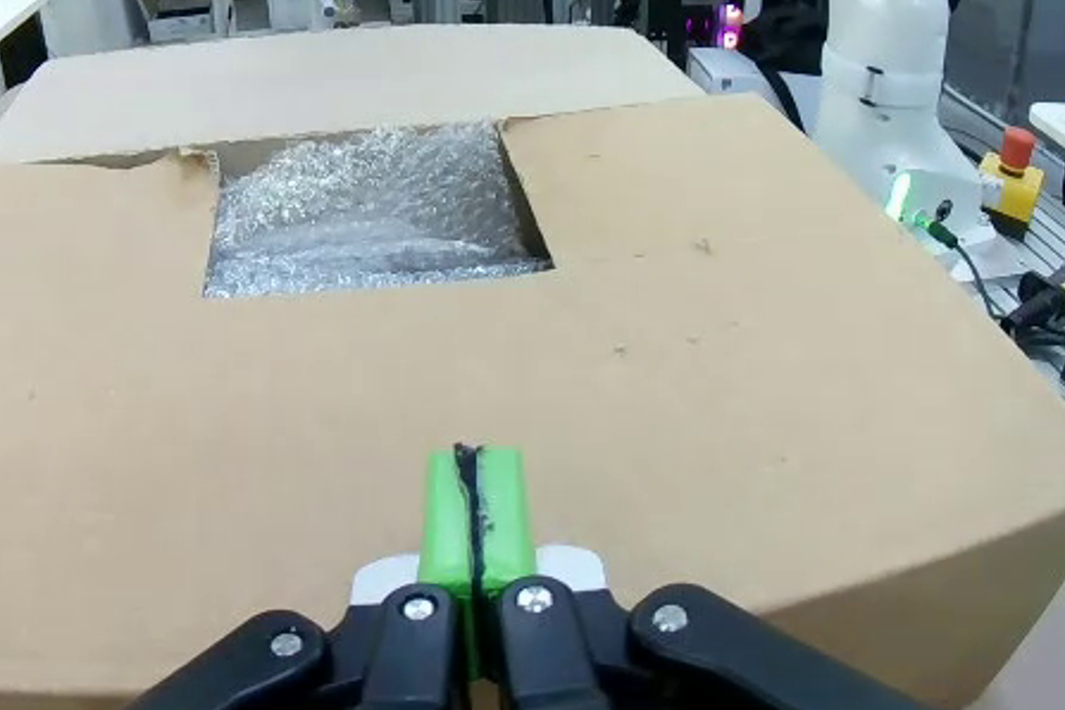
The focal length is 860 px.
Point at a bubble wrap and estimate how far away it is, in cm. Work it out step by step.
Pixel: (360, 203)
Edges: (217, 221), (516, 197)
Span in the image = √((516 − 217)² + (221 − 197)²) = 300 px
True span ≈ 10.5 cm
Depth = focal length × true span ÷ span in the image = 860 × 10.5 ÷ 300 = 30.1 cm
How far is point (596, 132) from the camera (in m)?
0.34
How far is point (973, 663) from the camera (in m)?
0.18
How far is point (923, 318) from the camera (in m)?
0.21
